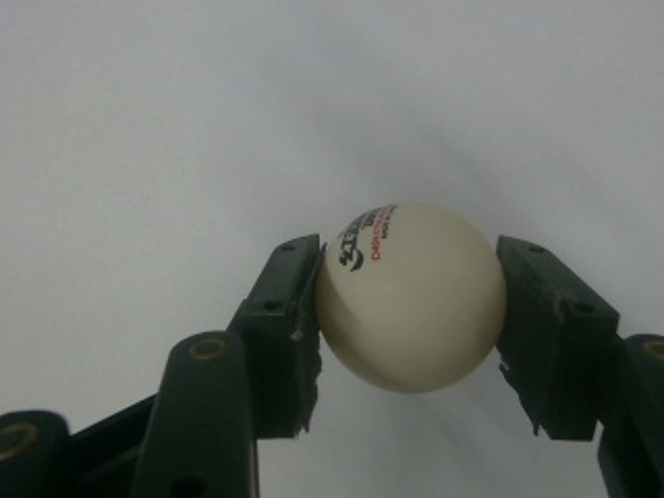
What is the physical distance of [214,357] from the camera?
0.068 meters

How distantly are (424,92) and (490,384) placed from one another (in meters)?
0.125

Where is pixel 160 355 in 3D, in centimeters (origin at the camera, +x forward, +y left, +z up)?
(17.8, 6.5, -4.1)

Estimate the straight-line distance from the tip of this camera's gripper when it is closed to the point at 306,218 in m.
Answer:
0.081

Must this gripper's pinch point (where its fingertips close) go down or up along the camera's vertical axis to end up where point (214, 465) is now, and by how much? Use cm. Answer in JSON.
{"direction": "down", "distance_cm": 1.7}

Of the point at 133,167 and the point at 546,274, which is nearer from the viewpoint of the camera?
the point at 546,274

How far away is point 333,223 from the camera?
0.185 meters

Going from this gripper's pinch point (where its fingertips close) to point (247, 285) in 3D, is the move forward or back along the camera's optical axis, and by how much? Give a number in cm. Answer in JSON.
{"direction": "forward", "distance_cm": 7.0}

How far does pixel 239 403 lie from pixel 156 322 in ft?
0.439

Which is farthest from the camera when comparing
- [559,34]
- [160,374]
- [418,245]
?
[559,34]

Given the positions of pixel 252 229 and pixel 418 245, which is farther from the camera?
pixel 252 229

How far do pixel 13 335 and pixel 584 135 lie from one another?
24.6cm

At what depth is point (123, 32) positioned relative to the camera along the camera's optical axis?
0.671 feet

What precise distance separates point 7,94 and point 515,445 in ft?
0.830

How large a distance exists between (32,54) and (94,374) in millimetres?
141

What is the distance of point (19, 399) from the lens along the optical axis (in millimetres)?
176

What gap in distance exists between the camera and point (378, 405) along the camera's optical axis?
6.73 inches

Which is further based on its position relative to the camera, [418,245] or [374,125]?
[374,125]

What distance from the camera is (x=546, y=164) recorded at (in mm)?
186

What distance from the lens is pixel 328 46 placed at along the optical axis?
0.656 ft

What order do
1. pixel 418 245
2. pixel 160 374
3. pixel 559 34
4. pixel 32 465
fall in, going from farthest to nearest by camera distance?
pixel 559 34
pixel 160 374
pixel 418 245
pixel 32 465

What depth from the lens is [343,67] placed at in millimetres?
198

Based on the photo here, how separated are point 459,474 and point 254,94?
174mm

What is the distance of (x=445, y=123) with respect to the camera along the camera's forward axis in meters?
0.191

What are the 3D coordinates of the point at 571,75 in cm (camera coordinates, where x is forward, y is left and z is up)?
(19.4, -10.7, 7.8)

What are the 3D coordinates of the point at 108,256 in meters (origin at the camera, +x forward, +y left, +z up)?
(0.186, 0.089, -0.003)

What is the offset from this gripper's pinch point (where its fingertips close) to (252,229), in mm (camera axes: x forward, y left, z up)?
(74, 48, 14)
